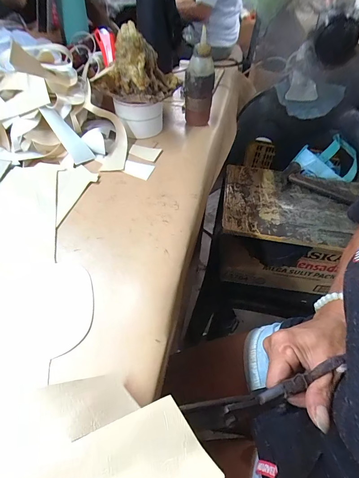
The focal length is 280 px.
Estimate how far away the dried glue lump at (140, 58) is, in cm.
44.5
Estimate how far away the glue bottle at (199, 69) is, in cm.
49.9
